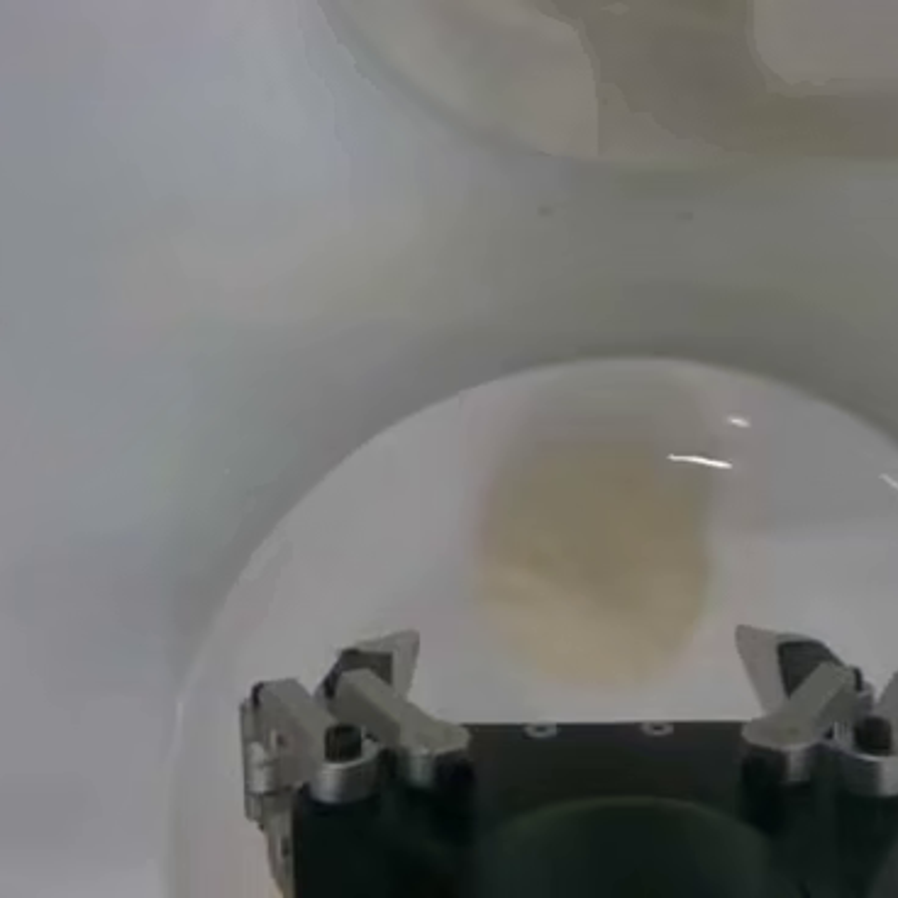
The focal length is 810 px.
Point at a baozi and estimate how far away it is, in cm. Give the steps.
Pixel: (586, 550)
Edge pixels: (594, 438), (594, 684)
Span in pixels = 684 − 438 = 246 px
True span ≈ 9.0 cm
Depth = focal length × true span ÷ span in pixels = 810 × 9.0 ÷ 246 = 29.6 cm
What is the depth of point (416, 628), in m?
0.284
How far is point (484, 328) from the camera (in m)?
0.285
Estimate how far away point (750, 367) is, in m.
0.293
